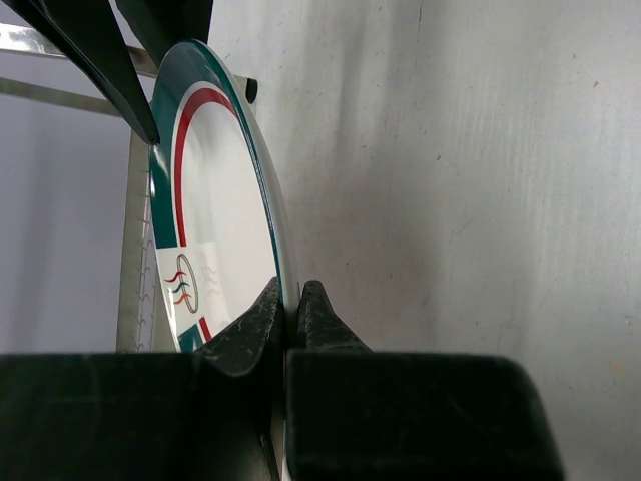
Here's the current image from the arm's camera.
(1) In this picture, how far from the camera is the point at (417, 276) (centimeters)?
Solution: 19.1
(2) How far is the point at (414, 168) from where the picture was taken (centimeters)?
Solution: 19.6
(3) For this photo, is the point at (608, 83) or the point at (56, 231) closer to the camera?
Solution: point at (608, 83)
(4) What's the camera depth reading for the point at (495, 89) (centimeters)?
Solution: 15.9
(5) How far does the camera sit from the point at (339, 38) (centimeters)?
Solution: 25.8
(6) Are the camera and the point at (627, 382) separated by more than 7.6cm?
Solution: yes
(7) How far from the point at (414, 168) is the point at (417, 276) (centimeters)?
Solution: 5.3
